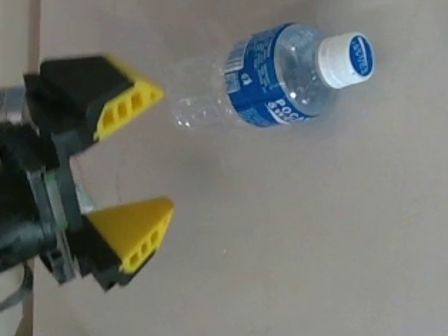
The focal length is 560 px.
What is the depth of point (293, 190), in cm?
41.0
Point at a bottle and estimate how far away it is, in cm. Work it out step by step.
Pixel: (281, 76)
Edges: (261, 31), (282, 123)
Span in the image = √((282 - 261)² + (123 - 31)²) = 94 px
Real span ≈ 6.0 cm
Depth = focal length × real span / span in the image = 560 × 6.0 / 94 = 35.7 cm
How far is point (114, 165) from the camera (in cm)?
58.3
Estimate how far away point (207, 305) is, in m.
0.473
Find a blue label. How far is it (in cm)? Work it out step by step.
Pixel: (258, 97)
Edges: (252, 36), (273, 125)
Span in the image = √((273 - 252)² + (125 - 36)²) = 91 px
Real span ≈ 5.8 cm
Depth = focal length × real span / span in the image = 560 × 5.8 / 91 = 35.7 cm
